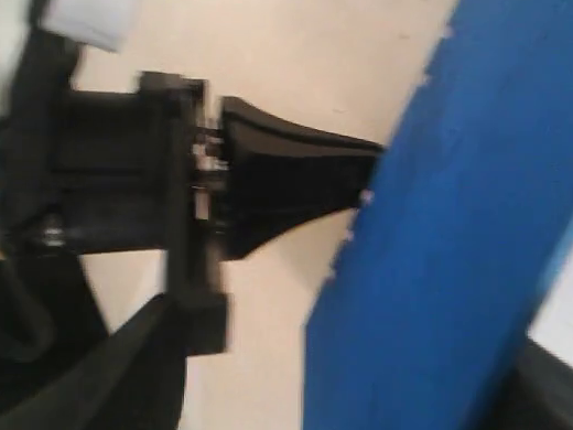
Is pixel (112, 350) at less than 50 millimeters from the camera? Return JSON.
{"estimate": false}
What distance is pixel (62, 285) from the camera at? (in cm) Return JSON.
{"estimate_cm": 49}
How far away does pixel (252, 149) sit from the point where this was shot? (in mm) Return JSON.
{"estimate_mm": 188}
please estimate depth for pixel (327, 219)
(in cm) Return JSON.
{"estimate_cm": 28}
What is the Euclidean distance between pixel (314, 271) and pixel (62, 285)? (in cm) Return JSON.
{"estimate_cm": 30}
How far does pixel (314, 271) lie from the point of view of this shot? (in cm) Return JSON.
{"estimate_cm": 28}
